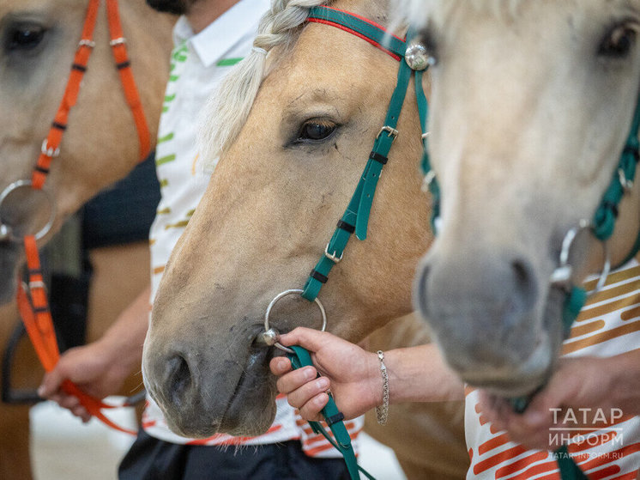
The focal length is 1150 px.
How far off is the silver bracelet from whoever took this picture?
1.30 m.
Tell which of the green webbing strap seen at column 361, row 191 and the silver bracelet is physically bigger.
The green webbing strap.
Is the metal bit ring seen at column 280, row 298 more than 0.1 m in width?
No.
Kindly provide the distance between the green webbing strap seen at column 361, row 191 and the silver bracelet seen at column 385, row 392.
0.23 m.
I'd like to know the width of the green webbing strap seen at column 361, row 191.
0.02 m.
